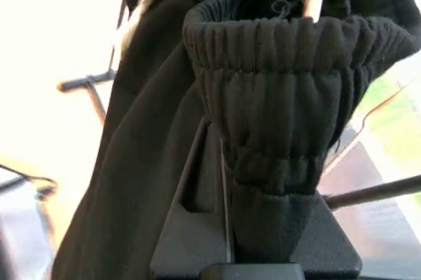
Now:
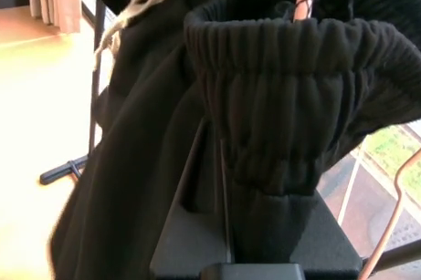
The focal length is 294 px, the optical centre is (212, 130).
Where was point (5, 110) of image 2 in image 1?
[37, 12]
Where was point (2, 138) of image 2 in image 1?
[32, 39]
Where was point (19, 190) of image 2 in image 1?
[45, 90]
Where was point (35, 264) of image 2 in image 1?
[53, 158]
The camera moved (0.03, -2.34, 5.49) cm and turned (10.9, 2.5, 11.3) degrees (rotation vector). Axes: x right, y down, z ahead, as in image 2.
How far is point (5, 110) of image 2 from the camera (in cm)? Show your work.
Match in image 1: (37, 12)
Lens distortion: small
Corrected for the turn = (37, 12) rotated by (-10.9, -2.5, -11.3) degrees = (13, 107)
Shift in x = 13 − 5 = 8 px, too small to triangulate
Depth ≈ 121.5 cm
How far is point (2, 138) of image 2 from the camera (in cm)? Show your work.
Match in image 1: (32, 39)
Lens distortion: small
Corrected for the turn = (32, 39) rotated by (-10.9, -2.5, -11.3) degrees = (10, 133)
Shift in x = 10 − 2 = 8 px, too small to triangulate
Depth ≈ 114.1 cm
